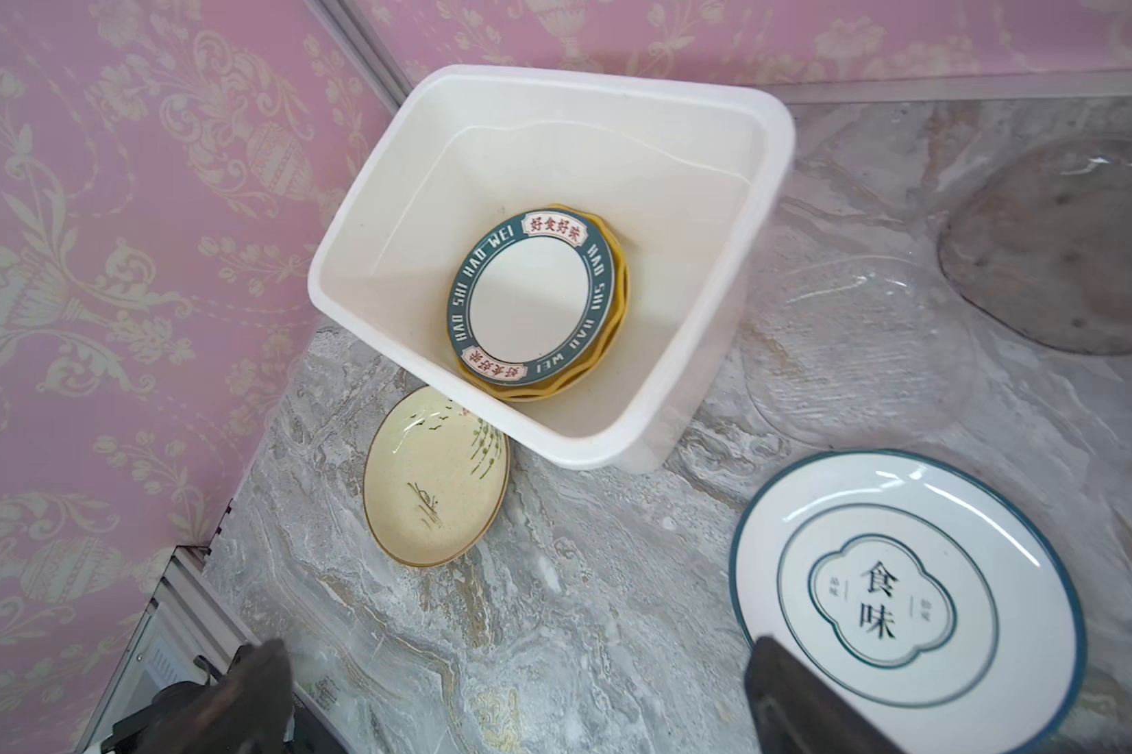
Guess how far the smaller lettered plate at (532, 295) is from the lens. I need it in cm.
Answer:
The camera is 47.6 centimetres from the smaller lettered plate at (532, 295).
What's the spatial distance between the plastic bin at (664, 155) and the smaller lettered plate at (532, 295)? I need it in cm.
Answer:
Close to 17.9 centimetres.
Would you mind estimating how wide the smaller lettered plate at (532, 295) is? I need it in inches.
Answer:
Roughly 7.1 inches.
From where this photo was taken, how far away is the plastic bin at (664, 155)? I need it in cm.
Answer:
The depth is 33.6 centimetres.
